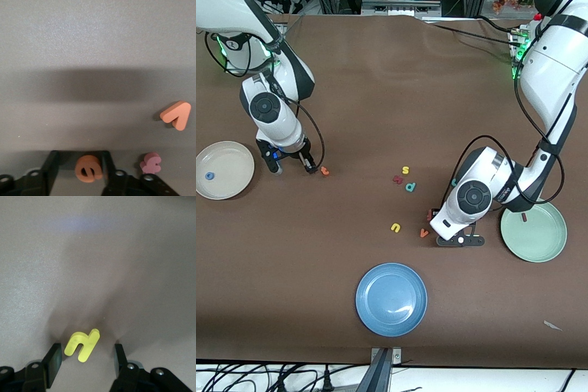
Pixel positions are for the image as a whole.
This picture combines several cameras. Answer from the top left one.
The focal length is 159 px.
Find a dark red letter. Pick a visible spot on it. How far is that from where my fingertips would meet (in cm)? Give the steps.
Where the fingertips would meet: pixel (80, 159), depth ≈ 16.4 cm
Dark red letter: pixel (150, 162), depth ≈ 14.7 cm
Forward = object depth - fingertip depth = 14.7 - 16.4 = -1.7 cm
Right of the fingertips ≈ 6.7 cm
Down from the fingertips ≈ -0.4 cm
Distance = sqrt(forward^2 + right^2 + down^2) = sqrt((-1.7)^2 + 6.7^2 + (-0.4)^2) = 6.9 cm
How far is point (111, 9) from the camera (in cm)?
12.3
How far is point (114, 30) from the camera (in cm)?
12.7
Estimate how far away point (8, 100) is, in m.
0.14
